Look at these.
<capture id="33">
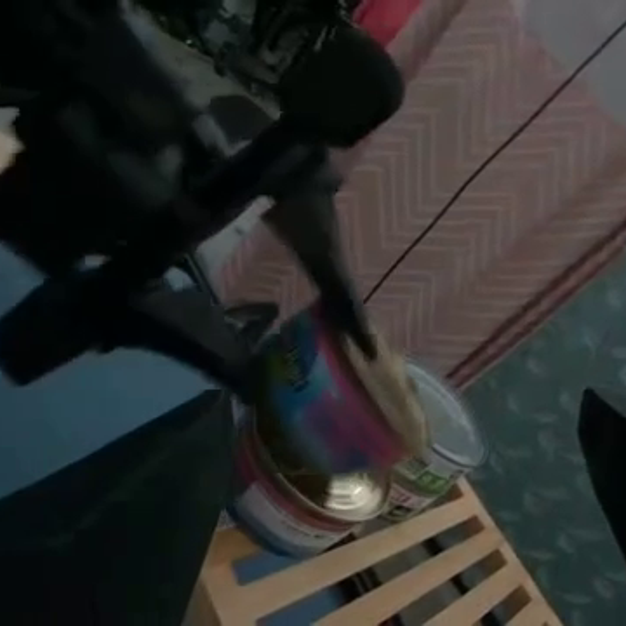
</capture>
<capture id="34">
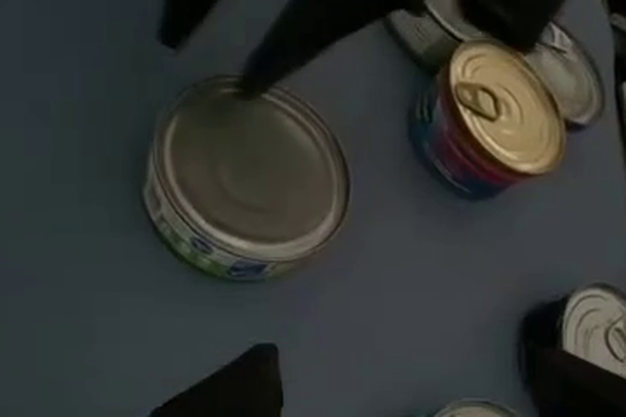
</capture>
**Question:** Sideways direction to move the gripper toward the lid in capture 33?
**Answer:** Right

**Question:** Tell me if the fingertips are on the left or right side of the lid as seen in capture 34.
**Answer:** Left

